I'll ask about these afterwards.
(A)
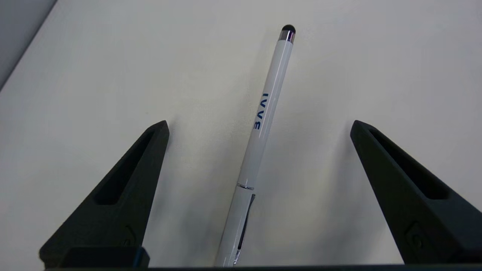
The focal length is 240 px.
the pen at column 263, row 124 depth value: 13.4 cm
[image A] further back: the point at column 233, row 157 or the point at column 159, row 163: the point at column 233, row 157
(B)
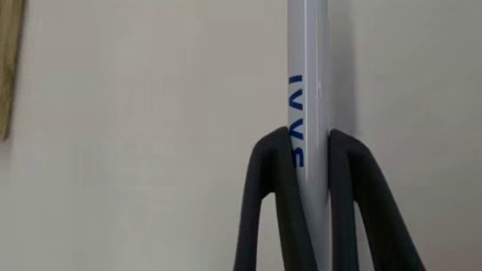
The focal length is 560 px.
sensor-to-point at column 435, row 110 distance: 17.6 cm
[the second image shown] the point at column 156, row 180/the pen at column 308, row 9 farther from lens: the point at column 156, row 180
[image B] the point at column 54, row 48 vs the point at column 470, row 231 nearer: the point at column 470, row 231
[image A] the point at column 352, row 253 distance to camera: 13.4 cm
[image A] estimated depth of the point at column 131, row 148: 9.5 cm
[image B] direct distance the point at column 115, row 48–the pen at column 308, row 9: 9.6 cm
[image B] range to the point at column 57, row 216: 19.4 cm
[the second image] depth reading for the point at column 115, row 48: 19.8 cm
